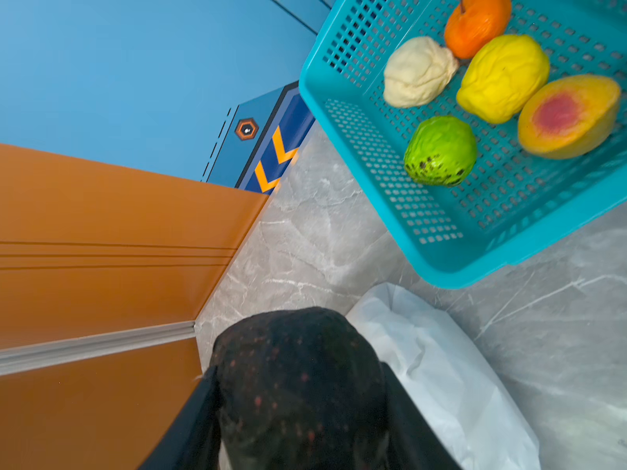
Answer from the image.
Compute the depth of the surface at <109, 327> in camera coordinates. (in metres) 0.768 m
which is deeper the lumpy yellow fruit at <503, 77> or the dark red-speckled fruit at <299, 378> the lumpy yellow fruit
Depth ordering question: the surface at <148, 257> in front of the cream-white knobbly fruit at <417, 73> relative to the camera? nope
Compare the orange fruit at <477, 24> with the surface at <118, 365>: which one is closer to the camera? the orange fruit at <477, 24>
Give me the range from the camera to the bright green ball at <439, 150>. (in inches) 11.0 in
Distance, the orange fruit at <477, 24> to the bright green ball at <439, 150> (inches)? 5.2 in
